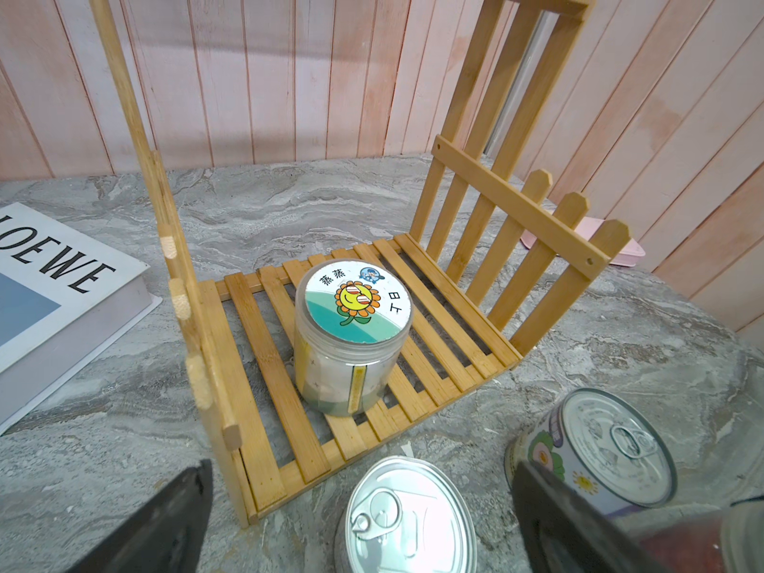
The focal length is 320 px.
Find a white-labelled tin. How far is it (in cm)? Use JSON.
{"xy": [408, 516], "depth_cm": 18.2}
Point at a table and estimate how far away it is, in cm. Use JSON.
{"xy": [631, 346], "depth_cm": 39.6}
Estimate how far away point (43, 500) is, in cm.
20.5
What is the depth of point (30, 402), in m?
0.238
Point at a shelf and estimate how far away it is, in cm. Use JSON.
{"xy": [515, 220], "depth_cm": 29.3}
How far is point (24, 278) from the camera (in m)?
0.264
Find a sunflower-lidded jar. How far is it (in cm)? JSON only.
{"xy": [351, 336], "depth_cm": 19.6}
